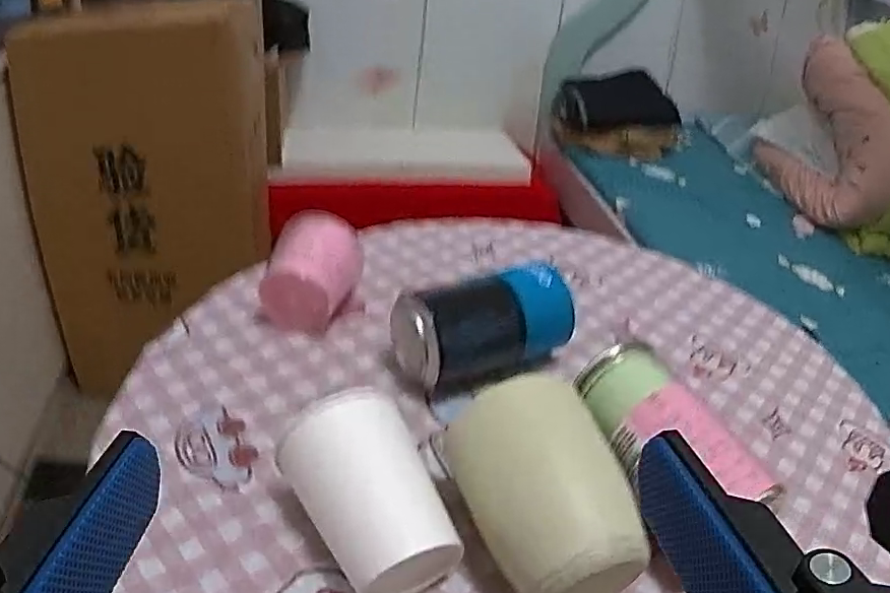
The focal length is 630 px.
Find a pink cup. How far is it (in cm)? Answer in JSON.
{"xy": [308, 274], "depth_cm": 43.5}
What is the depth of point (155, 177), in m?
1.070
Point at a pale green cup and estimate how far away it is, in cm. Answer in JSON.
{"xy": [550, 492], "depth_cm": 25.9}
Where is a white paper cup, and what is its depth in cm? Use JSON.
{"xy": [366, 508], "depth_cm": 26.5}
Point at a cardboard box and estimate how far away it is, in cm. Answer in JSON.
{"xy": [137, 178], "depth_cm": 106.6}
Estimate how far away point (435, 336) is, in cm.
37.4
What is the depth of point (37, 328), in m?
1.139
